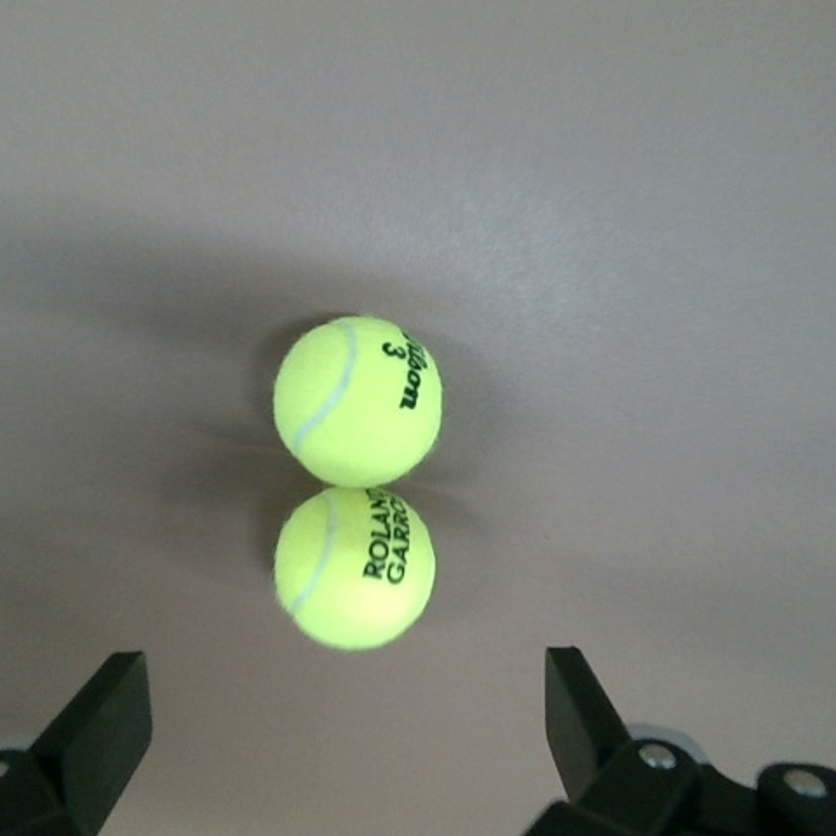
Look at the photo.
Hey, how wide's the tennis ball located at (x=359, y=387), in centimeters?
6.4 cm
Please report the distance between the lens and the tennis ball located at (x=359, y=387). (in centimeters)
24.4 cm
